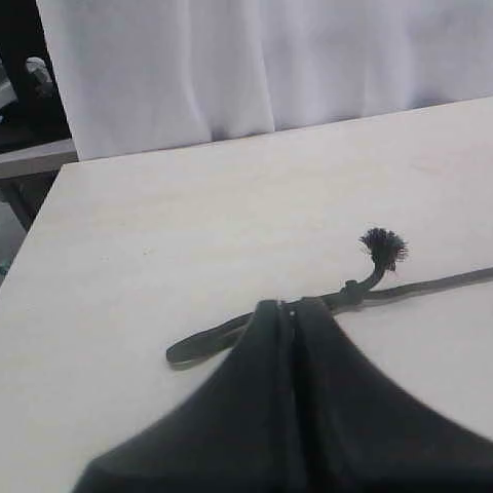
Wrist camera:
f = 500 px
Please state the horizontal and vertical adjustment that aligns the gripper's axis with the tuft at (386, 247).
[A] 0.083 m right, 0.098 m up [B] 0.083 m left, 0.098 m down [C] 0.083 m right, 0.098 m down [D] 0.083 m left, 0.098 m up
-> [C]
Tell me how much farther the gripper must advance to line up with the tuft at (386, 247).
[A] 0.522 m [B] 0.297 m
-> [B]
